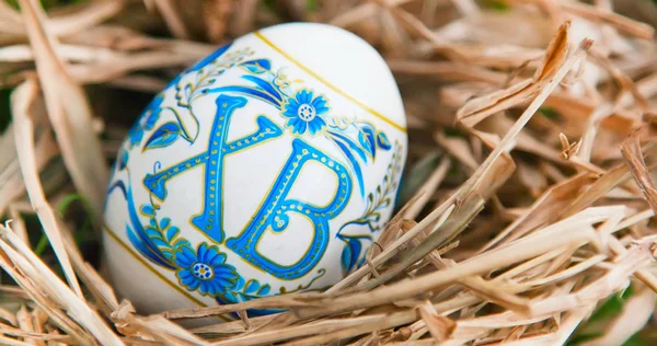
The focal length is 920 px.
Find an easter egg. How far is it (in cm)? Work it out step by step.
Location: (256, 172)
Edges: (114, 286), (388, 69)
Apparent size = √((388 − 114)² + (286 − 69)²) = 350 px
True size ≈ 5.5 cm
Depth = focal length × true size ÷ apparent size = 920 × 5.5 ÷ 350 = 14.5 cm
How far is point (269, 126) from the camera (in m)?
0.142
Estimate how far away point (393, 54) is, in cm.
18.7
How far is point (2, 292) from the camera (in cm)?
15.0
